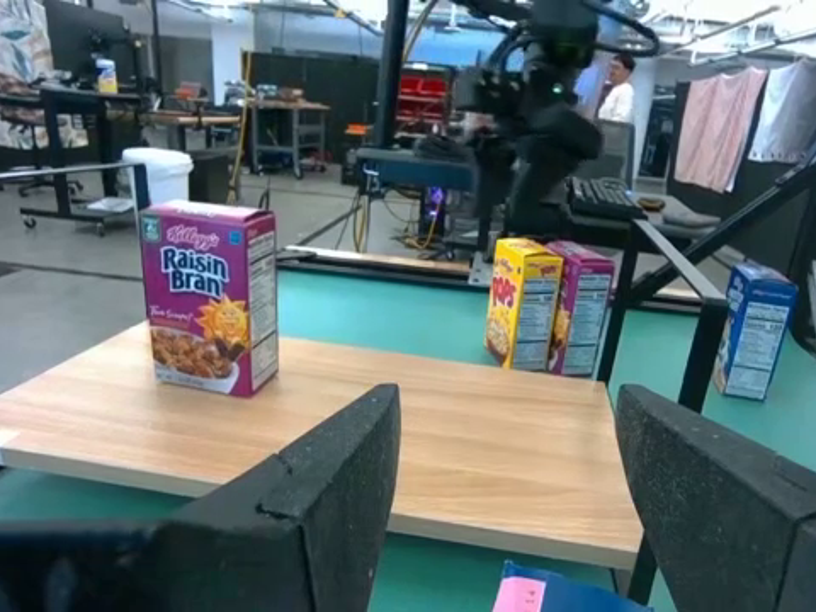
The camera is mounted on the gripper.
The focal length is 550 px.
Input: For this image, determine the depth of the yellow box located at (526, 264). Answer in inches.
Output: Looks like 19.5 in.
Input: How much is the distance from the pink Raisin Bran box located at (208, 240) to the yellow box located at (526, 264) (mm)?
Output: Close to 266 mm.
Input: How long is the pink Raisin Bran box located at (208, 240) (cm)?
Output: Estimated 12.3 cm.
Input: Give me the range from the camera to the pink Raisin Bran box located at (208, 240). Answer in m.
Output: The pink Raisin Bran box located at (208, 240) sits about 0.336 m away.
